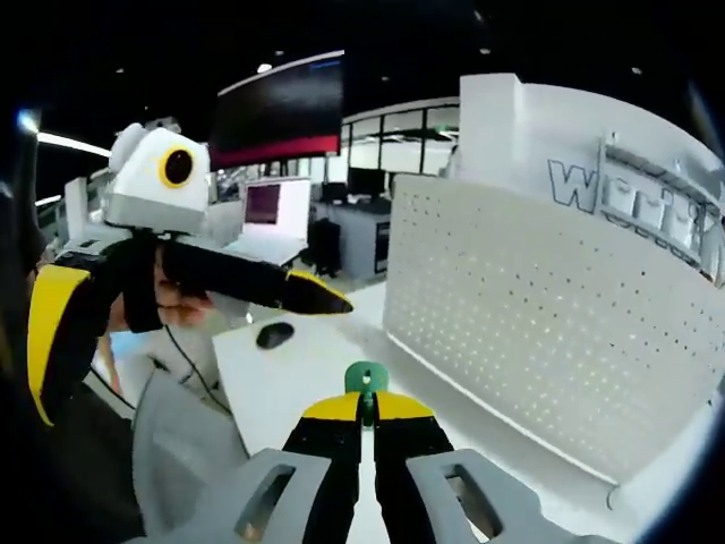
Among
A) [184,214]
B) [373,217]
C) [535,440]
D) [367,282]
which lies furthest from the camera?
[367,282]

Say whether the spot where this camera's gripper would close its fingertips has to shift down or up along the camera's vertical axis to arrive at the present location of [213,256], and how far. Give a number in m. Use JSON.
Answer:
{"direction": "up", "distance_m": 0.071}

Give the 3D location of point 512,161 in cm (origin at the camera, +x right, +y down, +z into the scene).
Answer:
(150.1, -123.0, 191.9)

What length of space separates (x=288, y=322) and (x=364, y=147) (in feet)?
15.766

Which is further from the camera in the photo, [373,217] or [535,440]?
[373,217]

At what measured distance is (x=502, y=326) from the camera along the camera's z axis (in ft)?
1.071

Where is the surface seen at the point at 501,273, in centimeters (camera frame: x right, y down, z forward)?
(19.6, -1.0, 31.3)

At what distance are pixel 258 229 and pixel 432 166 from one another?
337.0cm

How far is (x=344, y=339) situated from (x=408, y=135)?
408.8 centimetres

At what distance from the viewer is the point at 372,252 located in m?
2.403

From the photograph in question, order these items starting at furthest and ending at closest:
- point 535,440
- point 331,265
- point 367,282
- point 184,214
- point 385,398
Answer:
point 331,265
point 367,282
point 535,440
point 184,214
point 385,398

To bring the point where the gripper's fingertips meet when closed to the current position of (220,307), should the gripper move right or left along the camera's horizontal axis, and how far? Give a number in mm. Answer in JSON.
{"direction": "left", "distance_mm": 116}

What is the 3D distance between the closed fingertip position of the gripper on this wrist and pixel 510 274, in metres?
0.268

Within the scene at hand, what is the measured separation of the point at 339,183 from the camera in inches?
111.74

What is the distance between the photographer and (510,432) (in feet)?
1.019

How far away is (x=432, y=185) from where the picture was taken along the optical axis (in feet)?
1.227

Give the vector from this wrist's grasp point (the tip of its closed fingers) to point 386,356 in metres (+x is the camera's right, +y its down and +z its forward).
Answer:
(0.033, 0.113, 0.386)

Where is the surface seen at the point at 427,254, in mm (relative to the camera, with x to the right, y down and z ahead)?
(109, -47, 423)

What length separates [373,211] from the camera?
239.2cm

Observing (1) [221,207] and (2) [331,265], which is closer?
(2) [331,265]

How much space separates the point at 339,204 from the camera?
8.973 feet

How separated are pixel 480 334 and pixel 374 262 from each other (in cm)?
209.3

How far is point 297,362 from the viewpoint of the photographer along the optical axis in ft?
1.579

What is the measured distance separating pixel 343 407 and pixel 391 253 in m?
0.428

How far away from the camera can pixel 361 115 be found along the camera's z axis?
4.187m

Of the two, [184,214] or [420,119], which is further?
[420,119]

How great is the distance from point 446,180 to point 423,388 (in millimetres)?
381
